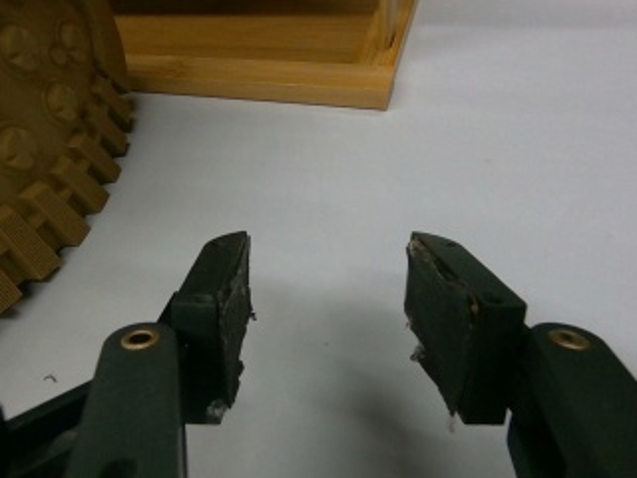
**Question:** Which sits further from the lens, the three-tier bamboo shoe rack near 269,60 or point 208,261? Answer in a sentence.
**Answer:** In terms of distance to the camera, between point 208,261 and the three-tier bamboo shoe rack near 269,60 the larger belongs to the three-tier bamboo shoe rack near 269,60.

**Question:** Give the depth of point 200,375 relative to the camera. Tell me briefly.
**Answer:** The camera is separated from point 200,375 by 73 millimeters.

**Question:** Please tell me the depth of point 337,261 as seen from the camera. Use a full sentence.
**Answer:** The distance from the camera to point 337,261 comes out to 150 millimeters.

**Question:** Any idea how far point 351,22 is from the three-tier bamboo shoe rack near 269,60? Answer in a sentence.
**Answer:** The direct distance between point 351,22 and the three-tier bamboo shoe rack near 269,60 works out to 64 millimeters.

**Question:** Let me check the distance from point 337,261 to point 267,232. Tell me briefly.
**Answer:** The distance from point 337,261 to point 267,232 is 30 millimeters.

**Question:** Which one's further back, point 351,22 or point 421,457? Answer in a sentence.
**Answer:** Of point 351,22 and point 421,457, the more remote from the camera is point 351,22.

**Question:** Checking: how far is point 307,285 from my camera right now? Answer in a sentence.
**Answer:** In this image, the depth of point 307,285 is roughly 145 millimeters.

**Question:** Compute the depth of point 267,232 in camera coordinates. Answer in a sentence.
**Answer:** By my estimate, point 267,232 is 161 millimeters from the camera.

